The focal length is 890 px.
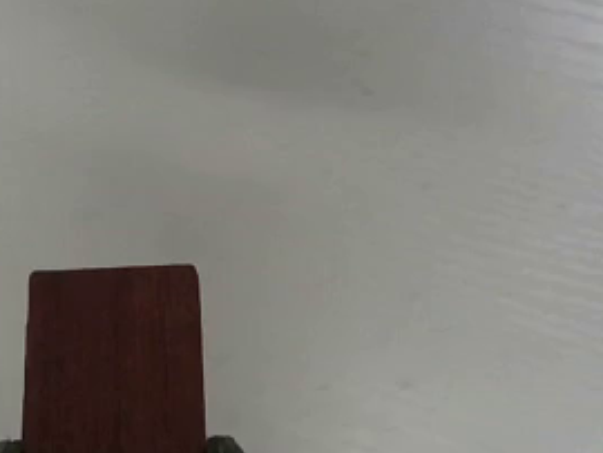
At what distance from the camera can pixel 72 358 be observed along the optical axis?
0.142 meters

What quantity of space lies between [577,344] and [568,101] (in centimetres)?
6.0

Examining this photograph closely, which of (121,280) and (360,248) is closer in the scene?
(121,280)

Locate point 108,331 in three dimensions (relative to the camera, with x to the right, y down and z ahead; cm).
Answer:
(-3.2, 1.7, 14.4)

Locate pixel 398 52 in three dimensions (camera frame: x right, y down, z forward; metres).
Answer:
(0.022, -0.041, 0.228)

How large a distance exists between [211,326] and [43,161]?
0.069 metres

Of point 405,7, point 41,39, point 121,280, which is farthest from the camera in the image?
point 41,39

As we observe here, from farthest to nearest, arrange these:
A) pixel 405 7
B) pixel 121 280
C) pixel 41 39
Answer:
pixel 41 39, pixel 405 7, pixel 121 280

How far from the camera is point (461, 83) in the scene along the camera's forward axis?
226 mm

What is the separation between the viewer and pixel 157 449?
0.135 m

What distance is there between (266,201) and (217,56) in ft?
0.131

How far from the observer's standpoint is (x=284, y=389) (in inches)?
9.98

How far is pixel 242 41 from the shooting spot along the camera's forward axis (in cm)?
23.5

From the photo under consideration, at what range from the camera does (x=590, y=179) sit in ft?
0.737

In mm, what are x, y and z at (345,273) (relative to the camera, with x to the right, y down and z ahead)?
(11, 13, 242)

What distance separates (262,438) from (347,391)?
1.19 inches

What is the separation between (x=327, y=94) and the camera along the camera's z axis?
0.234 meters

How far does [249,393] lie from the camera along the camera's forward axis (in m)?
0.256

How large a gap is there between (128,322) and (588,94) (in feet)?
0.422

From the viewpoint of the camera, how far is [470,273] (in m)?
0.235

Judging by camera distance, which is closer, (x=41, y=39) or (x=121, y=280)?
(x=121, y=280)

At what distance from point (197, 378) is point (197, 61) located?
11.9cm
